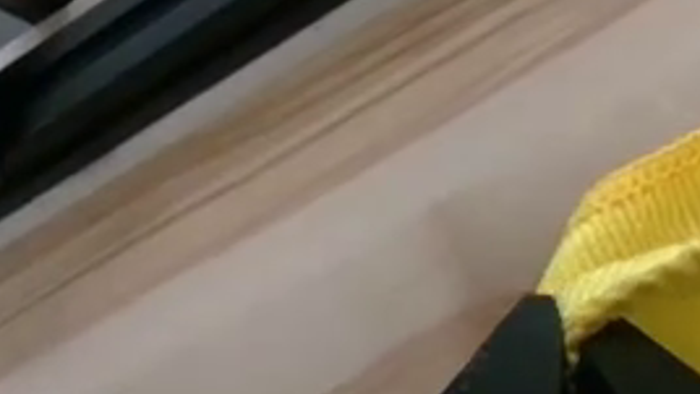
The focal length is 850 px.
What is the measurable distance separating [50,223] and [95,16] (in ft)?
0.161

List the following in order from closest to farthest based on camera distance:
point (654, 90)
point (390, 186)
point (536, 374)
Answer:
point (536, 374), point (654, 90), point (390, 186)

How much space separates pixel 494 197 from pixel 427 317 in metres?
0.026

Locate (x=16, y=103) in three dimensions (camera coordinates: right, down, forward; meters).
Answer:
(-0.071, -0.021, 0.200)

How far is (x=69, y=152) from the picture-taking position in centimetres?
20.5

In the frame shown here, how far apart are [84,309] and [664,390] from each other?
15.2 cm

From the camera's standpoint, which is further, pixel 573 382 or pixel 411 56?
pixel 411 56

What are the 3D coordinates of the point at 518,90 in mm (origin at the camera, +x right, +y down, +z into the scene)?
(33, -21, 160)

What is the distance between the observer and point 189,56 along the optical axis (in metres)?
0.190

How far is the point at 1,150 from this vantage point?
198 mm

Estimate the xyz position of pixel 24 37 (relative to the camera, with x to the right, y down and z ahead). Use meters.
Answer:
(-0.072, -0.036, 0.205)

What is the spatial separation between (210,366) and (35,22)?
0.324 feet

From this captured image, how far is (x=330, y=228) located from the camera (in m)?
0.173

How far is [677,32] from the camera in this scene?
0.481ft

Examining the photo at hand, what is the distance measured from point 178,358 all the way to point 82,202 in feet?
0.154

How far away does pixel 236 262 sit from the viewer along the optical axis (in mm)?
182

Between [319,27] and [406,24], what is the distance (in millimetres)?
20

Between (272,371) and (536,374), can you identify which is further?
(272,371)

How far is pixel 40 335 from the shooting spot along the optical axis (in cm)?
20.3

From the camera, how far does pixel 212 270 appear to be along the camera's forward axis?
185 mm

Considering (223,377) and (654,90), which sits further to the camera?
(223,377)

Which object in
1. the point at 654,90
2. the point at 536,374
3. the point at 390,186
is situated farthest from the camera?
the point at 390,186

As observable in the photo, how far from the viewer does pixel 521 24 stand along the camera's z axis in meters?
0.162
